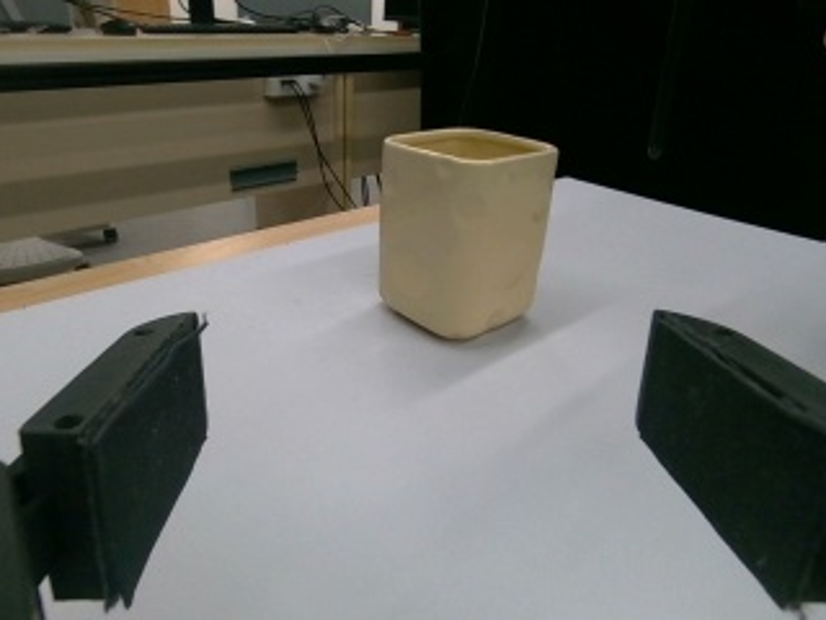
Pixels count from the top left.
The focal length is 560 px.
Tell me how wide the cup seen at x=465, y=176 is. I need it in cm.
Approximately 9.6 cm.
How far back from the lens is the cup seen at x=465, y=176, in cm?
Estimated at 28.5 cm.
